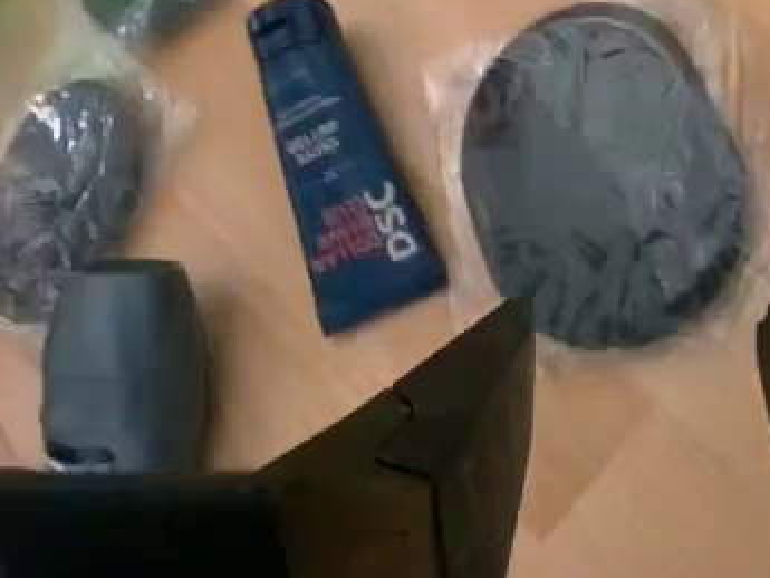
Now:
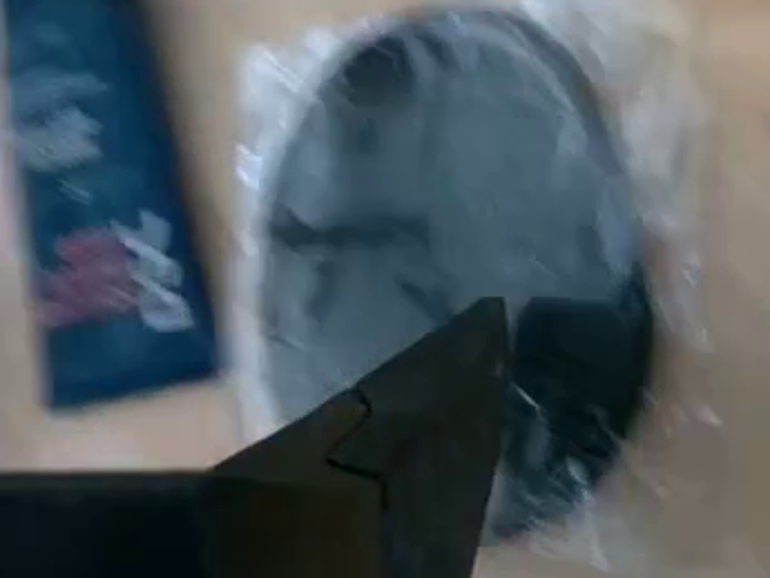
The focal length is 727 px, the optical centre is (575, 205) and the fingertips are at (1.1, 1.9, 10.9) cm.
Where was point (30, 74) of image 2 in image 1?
[285, 100]
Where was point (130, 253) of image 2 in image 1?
[375, 210]
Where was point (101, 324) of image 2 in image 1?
[359, 265]
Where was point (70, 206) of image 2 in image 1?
[324, 185]
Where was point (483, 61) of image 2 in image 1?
[597, 41]
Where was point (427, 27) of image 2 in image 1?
[552, 27]
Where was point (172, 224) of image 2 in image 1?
[394, 185]
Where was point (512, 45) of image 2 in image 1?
[616, 25]
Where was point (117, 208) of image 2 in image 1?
[359, 181]
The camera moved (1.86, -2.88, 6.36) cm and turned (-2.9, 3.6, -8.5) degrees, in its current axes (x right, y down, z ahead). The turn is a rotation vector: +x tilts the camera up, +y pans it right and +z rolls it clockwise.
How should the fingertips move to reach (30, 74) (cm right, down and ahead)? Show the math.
Same point in image 1: (285, 100)
Lens distortion: small
With the camera's turn undone = (285, 100) rotated by (2.9, -3.6, 8.5) degrees = (250, 12)
Shift in x = 250 - 30 = 220 px
Pixels from centre = 250 - 575 = -325 px
Depth = (focal length · move right - pixels from centre · move ahead) / shift = (727 · 1.86 - (-325) · 6.36) / 220 = (1352.22 - (-2067)) / 220 = 3419.22 / 220 = 15.5 cm
Right of the camera ≈ -11.8 cm
Down from the camera ≈ -2.8 cm
Offset = (right, down, depth) - fingertips = (-11.8, -2.8, 15.5) - (1.1, 1.9, 10.9) = (-12.9, -4.7, 4.6) cm
Between the fingers? no
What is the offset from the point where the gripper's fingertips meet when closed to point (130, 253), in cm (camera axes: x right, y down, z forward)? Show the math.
Same point in image 1: (375, 210)
Lens distortion: small
With the camera's turn undone = (375, 210) rotated by (2.9, -3.6, 8.5) degrees = (329, 139)
Shift in x = 329 - 130 = 199 px
Pixels from centre = 329 - 575 = -246 px
Depth = (focal length · move right - pixels from centre · move ahead) / shift = (727 · 1.86 - (-246) · 6.36) / 199 = (1352.22 - (-1564.56)) / 199 = 2916.78 / 199 = 14.7 cm
Right of the camera = (x - centre x) · depth / focal length = (130 - 575) · 14.7 / 727 = -9.0 cm
Down from the camera = (y - centre y) · depth / focal length = (253 - 205) · 14.7 / 727 = 1.0 cm
Offset = (right, down, depth) - fingertips = (-9.0, 1.0, 14.7) - (1.1, 1.9, 10.9) = (-10.1, -0.9, 3.8) cm
Between the fingers? no
